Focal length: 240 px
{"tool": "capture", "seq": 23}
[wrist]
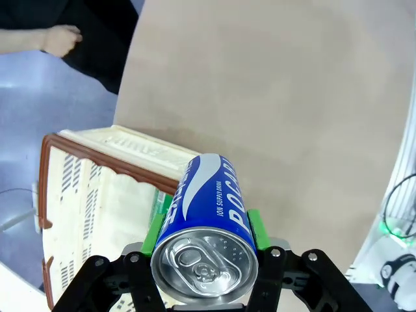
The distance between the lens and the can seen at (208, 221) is 10 cm.
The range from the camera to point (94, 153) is 25 cm.
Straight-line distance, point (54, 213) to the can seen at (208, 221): 32 cm.
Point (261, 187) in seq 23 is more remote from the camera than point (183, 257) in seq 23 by 33 cm.
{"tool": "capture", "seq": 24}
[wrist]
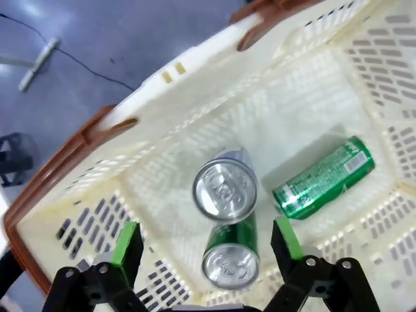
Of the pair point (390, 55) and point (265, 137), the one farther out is point (265, 137).
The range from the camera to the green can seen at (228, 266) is 19 cm.
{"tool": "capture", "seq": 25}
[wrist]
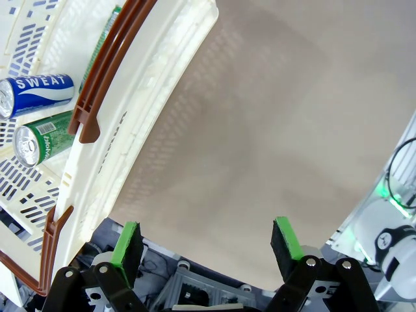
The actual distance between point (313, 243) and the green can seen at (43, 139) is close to 44 cm.
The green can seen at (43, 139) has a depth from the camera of 22 cm.
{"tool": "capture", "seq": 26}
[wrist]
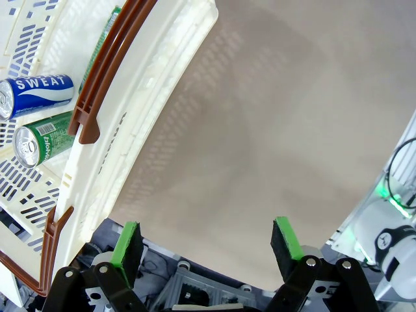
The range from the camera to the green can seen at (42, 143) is 22 cm.
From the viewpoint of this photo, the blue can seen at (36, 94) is 24 cm away.
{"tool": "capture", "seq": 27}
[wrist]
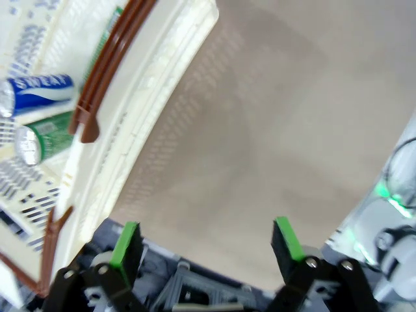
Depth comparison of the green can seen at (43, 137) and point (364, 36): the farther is point (364, 36).
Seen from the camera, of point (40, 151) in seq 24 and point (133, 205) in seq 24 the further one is point (40, 151) in seq 24.
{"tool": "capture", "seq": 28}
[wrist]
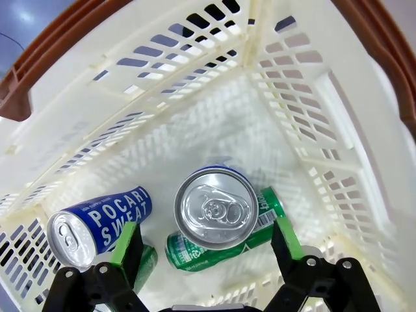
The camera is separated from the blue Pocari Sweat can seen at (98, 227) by 16 cm.
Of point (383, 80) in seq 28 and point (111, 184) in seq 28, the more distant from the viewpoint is point (111, 184) in seq 28.
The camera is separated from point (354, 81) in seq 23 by 37 cm.
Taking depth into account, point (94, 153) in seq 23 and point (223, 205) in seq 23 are 19 cm apart.
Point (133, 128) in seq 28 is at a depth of 26 cm.
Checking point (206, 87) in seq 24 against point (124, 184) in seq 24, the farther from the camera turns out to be point (124, 184) in seq 24.
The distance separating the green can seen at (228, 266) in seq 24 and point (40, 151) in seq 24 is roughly 167 cm.
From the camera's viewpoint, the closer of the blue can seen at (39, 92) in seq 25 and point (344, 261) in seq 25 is point (344, 261) in seq 25.
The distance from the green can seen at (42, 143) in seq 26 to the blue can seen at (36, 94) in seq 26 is 8 cm.
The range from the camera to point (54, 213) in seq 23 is 31 cm.
